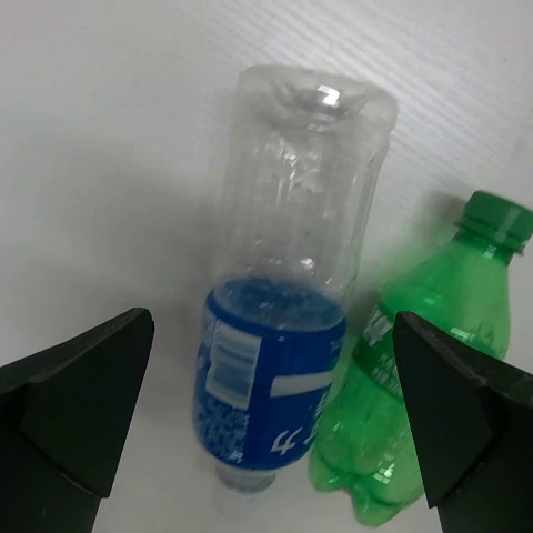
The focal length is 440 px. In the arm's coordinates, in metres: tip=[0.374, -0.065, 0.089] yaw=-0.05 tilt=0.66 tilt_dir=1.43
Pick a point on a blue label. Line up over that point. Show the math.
Blue label: pixel (278, 334)
Where the gripper would land: (267, 291)
Gap right in the picture ~ 0.004 m
Gap up in the picture ~ -0.012 m
Picture right, in the arm's axes = (cos(yaw), sin(yaw)) = (cos(-0.05), sin(-0.05)) = (0.999, -0.050)
Picture up, in the arm's axes = (-sin(yaw), cos(yaw)) = (0.050, 0.999)
Move = gap right * picture right + gap up * picture up = 0.004 * (0.999, -0.050) + (-0.012) * (0.050, 0.999) = (0.003, -0.012) m
New position = tip + move = (0.374, -0.065) + (0.003, -0.012) = (0.377, -0.077) m
Distance to move = sqrt(0.003**2 + (-0.012)**2) = 0.012 m
Lined up already (within 0.02 m)? 0.012 < 0.02, so yes
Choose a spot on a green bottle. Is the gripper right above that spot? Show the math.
Green bottle: pixel (450, 291)
Where the gripper would land: (267, 291)
Gap right in the picture ~ 0.076 m
Gap up in the picture ~ 0.001 m
Picture right, in the arm's axes = (cos(yaw), sin(yaw)) = (cos(-0.05), sin(-0.05)) = (0.999, -0.050)
Picture up, in the arm's axes = (-sin(yaw), cos(yaw)) = (0.050, 0.999)
Move = gap right * picture right + gap up * picture up = 0.076 * (0.999, -0.050) + 0.001 * (0.050, 0.999) = (0.076, -0.003) m
New position = tip + move = (0.374, -0.065) + (0.076, -0.003) = (0.450, -0.068) m
Distance to move = sqrt(0.076**2 + (-0.003)**2) = 0.076 m
Lined up (within 0.02 m)? 0.076 >= 0.02, so no
